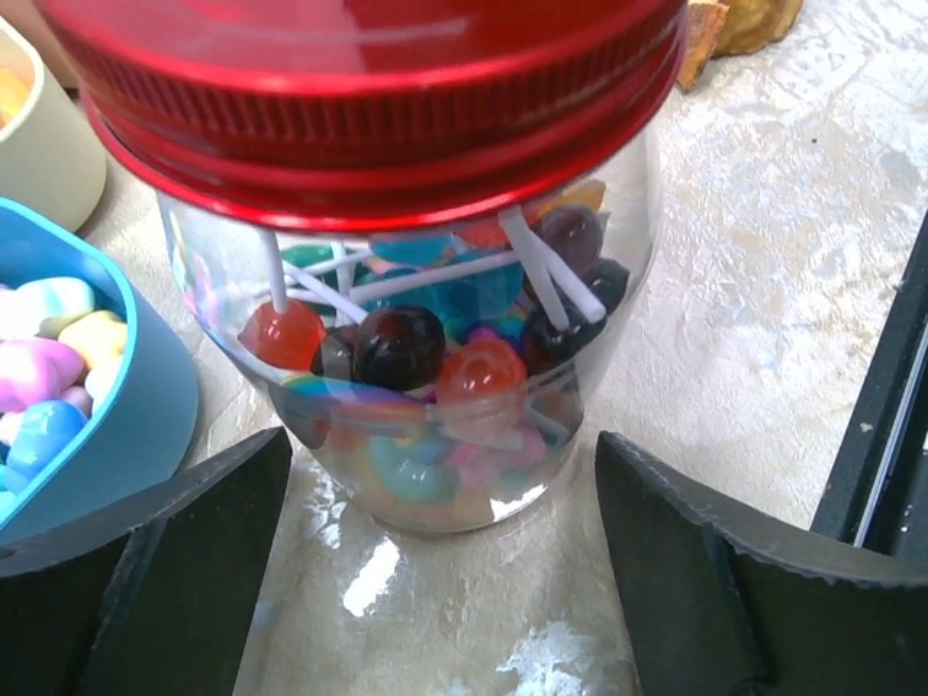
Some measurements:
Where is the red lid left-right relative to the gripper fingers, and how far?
Left by 0.3 inches
